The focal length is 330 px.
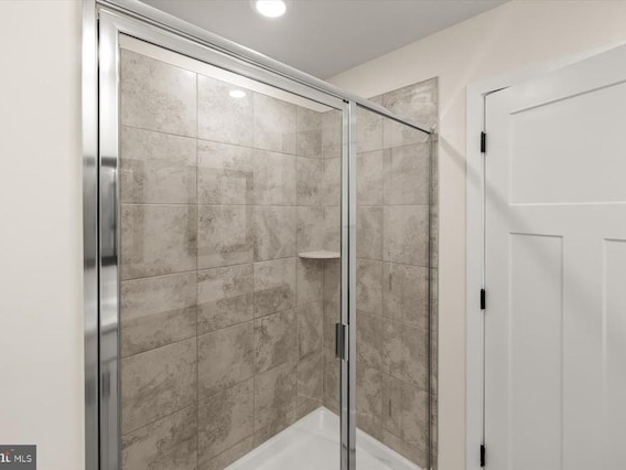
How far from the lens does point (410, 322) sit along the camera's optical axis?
5.07 feet

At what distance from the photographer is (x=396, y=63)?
70.1 inches

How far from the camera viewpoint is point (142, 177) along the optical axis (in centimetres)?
73

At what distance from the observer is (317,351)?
3.84 feet

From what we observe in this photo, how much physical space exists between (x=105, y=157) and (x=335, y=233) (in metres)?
0.77

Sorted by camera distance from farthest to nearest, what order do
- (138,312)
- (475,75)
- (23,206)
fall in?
(475,75)
(138,312)
(23,206)

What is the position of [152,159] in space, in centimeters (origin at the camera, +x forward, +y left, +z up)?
(74, 36, 17)

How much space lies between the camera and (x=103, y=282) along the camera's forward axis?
663mm

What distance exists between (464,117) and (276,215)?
3.59ft

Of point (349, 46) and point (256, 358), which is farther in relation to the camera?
point (349, 46)

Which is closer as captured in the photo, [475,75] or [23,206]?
[23,206]

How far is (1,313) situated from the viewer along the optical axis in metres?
0.56

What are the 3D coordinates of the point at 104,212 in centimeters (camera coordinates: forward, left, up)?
(66, 42, 5)

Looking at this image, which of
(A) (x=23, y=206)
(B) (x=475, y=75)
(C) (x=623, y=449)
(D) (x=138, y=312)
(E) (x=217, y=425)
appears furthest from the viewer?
(B) (x=475, y=75)

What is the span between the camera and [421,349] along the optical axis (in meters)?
1.60

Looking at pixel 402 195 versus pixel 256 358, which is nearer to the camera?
pixel 256 358

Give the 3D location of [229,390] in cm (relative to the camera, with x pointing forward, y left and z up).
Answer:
(90, 23, -43)

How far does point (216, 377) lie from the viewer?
875mm

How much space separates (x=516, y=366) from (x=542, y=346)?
14cm

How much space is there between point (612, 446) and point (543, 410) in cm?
21

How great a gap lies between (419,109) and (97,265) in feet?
5.23

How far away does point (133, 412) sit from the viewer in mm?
720

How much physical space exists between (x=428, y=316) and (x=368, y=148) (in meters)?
0.89
